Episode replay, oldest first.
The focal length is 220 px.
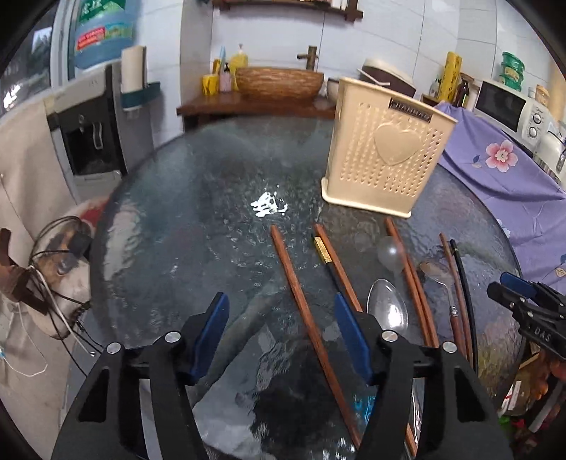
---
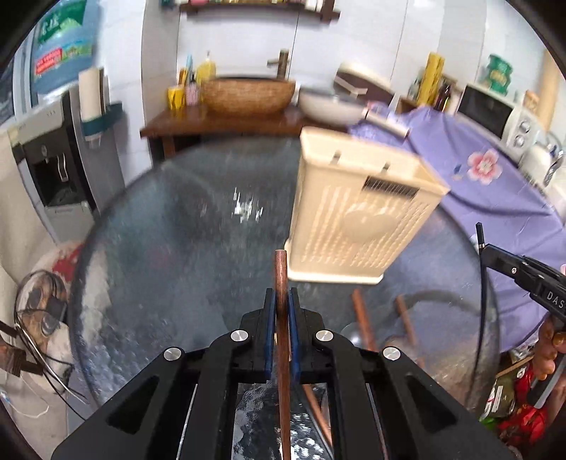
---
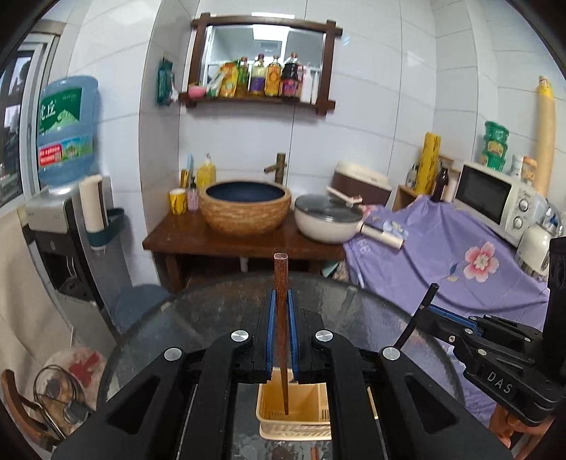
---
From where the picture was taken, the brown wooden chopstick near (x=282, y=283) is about 4.6 inches away.
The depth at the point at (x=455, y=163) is 33.2 inches.
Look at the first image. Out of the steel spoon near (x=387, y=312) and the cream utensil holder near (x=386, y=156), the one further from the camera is the cream utensil holder.
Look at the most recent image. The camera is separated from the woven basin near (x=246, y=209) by 29.0 inches.
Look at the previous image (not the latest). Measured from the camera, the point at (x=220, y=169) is 16.7 inches away.
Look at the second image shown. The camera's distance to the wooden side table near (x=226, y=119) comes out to 26.8 inches.
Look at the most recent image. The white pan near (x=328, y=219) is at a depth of 30.1 inches.
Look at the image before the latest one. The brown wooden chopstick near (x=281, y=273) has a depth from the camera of 4.8 inches.
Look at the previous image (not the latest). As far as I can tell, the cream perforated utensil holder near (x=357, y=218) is 7.4 inches from the camera.
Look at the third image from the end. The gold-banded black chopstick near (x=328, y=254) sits 8.1 inches from the camera.
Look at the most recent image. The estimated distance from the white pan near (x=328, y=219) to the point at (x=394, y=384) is 29.0 inches.
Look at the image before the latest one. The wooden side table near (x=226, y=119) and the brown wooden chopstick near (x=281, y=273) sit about 29.1 inches from each other.
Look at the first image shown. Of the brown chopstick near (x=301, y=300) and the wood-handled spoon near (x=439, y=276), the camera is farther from the wood-handled spoon.
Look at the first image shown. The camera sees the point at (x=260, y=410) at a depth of 4.4 inches.
